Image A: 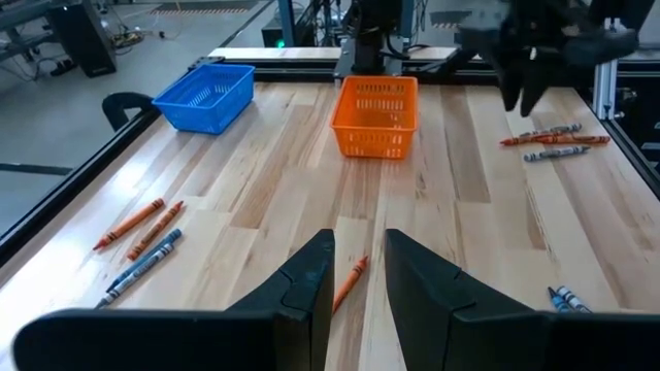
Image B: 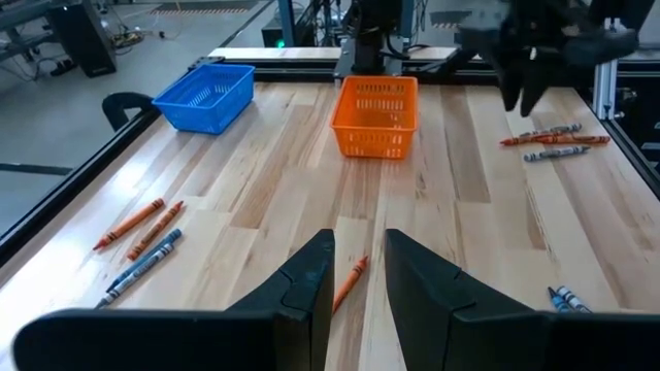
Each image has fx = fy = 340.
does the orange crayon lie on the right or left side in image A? left
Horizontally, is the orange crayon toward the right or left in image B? left
